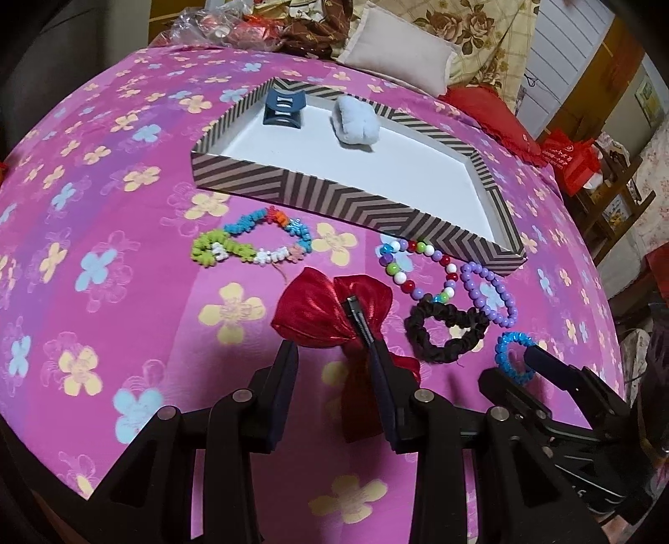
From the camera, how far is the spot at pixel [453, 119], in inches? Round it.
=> About 20in.
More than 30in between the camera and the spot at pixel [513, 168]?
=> No.
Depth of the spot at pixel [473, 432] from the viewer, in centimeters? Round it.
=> About 6cm.
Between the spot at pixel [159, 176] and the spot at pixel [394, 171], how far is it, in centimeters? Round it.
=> About 25cm.
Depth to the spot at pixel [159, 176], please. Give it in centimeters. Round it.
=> About 18cm.
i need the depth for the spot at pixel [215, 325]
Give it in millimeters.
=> About 143mm.
